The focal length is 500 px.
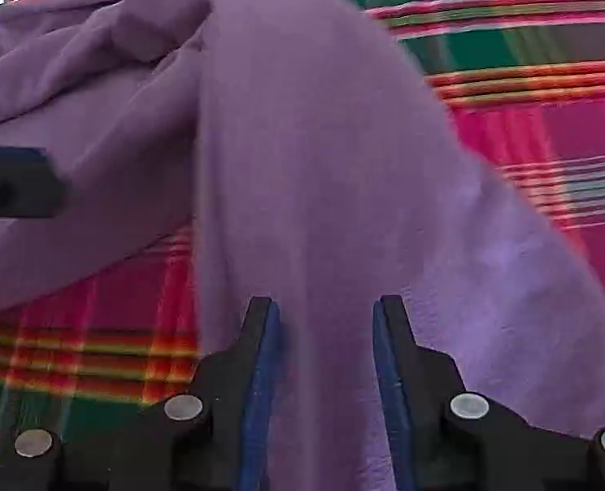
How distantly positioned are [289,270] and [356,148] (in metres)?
0.049

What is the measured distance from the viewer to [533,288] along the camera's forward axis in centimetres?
15.0

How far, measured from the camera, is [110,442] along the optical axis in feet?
0.258

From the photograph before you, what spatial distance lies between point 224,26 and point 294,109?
57 mm

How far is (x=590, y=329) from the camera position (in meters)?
0.140

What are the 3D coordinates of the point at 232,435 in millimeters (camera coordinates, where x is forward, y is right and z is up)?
(81, -12, -33)

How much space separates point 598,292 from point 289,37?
15.1 cm

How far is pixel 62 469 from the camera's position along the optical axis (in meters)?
0.071

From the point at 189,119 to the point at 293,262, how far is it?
84mm

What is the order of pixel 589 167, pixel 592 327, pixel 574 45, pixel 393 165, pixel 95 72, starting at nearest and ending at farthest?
pixel 592 327
pixel 393 165
pixel 589 167
pixel 574 45
pixel 95 72

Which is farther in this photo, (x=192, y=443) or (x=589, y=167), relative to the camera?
(x=589, y=167)

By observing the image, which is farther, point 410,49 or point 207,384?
point 410,49

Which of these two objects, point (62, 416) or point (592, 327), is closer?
point (592, 327)

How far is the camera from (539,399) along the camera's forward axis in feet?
0.443

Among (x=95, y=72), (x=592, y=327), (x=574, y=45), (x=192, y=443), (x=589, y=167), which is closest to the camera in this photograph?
(x=192, y=443)

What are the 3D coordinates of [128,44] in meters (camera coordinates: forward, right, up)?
(0.271, -0.106, 0.118)

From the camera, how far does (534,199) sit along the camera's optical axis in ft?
0.609

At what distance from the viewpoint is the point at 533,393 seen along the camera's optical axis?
5.36 inches

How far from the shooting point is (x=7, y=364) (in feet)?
0.662

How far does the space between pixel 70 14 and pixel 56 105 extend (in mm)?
102

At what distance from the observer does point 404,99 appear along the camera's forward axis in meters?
0.177

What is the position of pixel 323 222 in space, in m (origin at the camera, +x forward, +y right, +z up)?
(0.158, 0.007, 0.007)

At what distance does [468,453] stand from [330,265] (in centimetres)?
8.5
